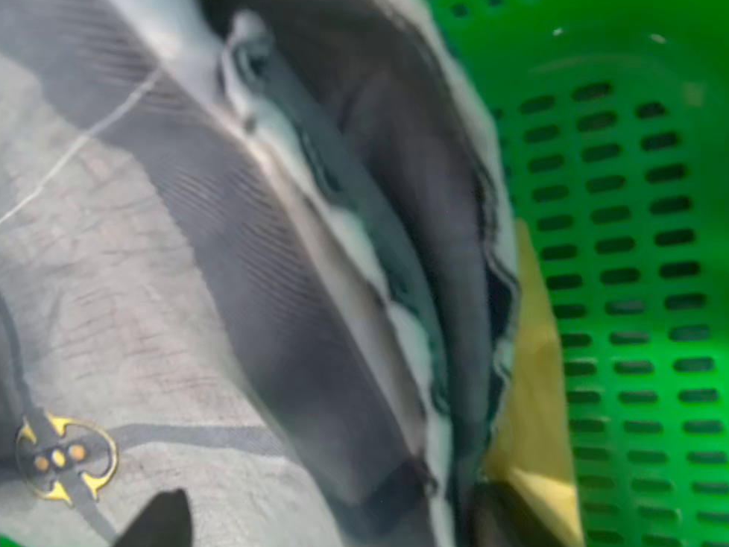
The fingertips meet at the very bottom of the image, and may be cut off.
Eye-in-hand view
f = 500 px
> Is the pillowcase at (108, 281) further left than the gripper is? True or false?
true
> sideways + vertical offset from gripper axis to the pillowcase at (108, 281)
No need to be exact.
0.05 m left, 0.03 m up
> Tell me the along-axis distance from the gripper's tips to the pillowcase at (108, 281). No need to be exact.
0.03 m
